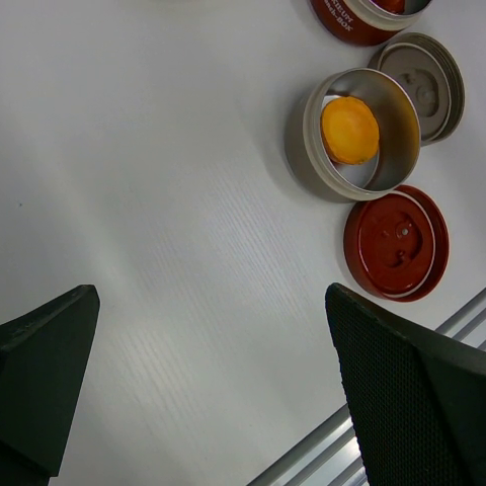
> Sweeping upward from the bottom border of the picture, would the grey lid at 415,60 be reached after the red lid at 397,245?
yes
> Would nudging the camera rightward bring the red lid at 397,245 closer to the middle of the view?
yes
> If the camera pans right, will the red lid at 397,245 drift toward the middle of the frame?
yes
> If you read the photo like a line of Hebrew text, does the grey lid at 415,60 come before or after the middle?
before
